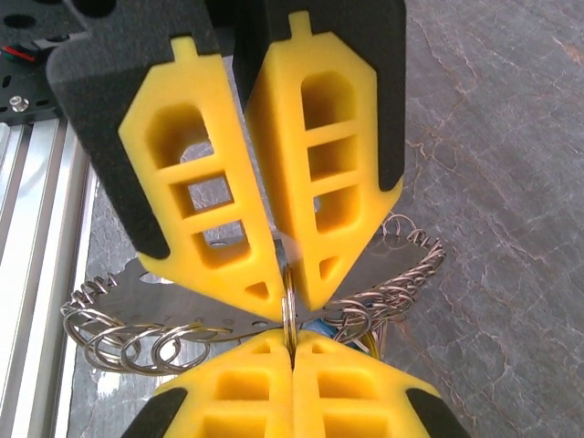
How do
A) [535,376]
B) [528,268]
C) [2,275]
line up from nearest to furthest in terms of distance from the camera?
[535,376] → [528,268] → [2,275]

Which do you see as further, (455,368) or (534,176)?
(534,176)

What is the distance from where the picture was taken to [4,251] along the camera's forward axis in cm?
24.7

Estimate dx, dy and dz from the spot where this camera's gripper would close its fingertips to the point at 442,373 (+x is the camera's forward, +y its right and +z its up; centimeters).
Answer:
(9.7, 7.8, -4.9)

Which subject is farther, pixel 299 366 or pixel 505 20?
pixel 505 20

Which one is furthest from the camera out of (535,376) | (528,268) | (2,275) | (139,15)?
(2,275)

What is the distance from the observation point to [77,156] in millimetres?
282

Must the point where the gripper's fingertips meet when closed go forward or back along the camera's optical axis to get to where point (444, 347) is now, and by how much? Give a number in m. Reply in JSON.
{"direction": "forward", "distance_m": 0.103}

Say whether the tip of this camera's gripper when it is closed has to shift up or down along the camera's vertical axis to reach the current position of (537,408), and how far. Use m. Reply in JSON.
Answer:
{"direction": "down", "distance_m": 0.062}

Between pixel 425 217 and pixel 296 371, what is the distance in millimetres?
186

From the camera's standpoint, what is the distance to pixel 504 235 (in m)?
0.223

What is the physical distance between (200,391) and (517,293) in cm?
20.5

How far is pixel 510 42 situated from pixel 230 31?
30.7 cm

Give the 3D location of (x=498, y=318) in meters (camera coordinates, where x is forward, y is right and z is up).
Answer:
(0.201, 0.115, -0.058)

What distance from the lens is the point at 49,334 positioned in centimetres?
21.8

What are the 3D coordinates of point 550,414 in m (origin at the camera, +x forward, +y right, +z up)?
(0.178, 0.128, -0.100)

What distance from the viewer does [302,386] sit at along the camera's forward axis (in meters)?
0.065

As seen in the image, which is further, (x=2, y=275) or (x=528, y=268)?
(x=2, y=275)

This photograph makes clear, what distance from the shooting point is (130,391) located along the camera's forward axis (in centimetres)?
19.7

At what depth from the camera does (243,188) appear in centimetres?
6.9

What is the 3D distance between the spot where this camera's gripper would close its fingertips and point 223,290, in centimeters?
3.0

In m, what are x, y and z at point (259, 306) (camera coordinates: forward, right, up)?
(0.082, -0.008, -0.021)

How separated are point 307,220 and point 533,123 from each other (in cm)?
26.2

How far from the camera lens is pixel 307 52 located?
0.204 ft

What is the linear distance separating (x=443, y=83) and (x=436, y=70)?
1.5cm

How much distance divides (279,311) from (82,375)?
18.2cm

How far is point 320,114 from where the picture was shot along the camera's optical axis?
0.250ft
